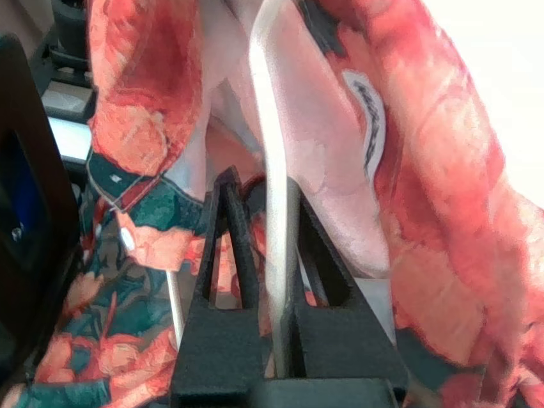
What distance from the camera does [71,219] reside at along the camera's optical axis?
428 mm

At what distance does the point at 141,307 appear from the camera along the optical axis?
334 mm

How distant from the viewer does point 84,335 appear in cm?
32.9

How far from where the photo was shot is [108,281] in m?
0.36

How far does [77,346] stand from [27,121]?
185mm

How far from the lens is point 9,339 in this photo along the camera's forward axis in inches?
13.67

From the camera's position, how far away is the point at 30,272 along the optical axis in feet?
1.17

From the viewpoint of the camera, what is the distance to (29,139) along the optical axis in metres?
0.31

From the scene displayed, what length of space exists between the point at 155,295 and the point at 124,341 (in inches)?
1.69

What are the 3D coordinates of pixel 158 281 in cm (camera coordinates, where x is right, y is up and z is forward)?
(-9.8, -6.6, 34.7)

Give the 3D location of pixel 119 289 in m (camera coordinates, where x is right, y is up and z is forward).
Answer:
(-0.132, -0.074, 0.349)

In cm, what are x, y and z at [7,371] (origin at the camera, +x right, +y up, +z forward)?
(-23.3, -14.8, 34.3)

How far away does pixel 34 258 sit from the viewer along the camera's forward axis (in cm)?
36.6

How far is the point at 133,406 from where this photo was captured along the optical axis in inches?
10.50

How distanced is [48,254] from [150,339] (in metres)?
0.16
